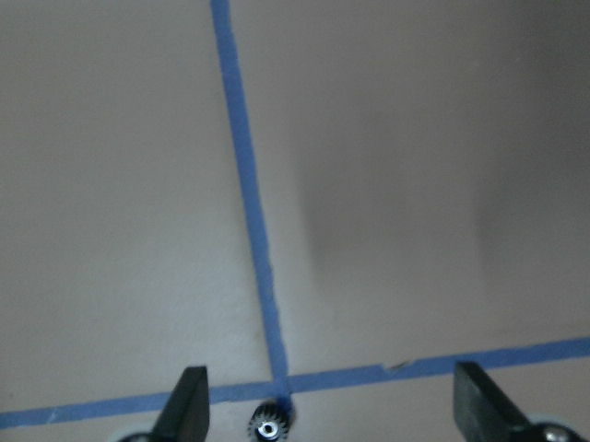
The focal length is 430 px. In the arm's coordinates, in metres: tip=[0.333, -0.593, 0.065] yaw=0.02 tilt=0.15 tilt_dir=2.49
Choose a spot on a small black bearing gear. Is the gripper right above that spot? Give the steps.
Small black bearing gear: at (269, 423)
Where the gripper would land: (335, 328)
Offset right in the picture: about -0.036 m
Offset up in the picture: about -0.052 m
Picture right, in the arm's axes = (cos(yaw), sin(yaw)) = (cos(0.02), sin(0.02)) = (1.000, 0.020)
Picture up, in the arm's axes = (-sin(yaw), cos(yaw)) = (-0.020, 1.000)
Move = offset right * picture right + offset up * picture up = -0.036 * (1.000, 0.020) + (-0.052) * (-0.020, 1.000) = (-0.035, -0.053) m
Target = tip + move = (0.333, -0.593) + (-0.035, -0.053) = (0.298, -0.646) m
Distance to move = sqrt((-0.035)^2 + (-0.053)^2) = 0.064 m
Lined up (within 0.02 m)? 0.064 >= 0.02, so no
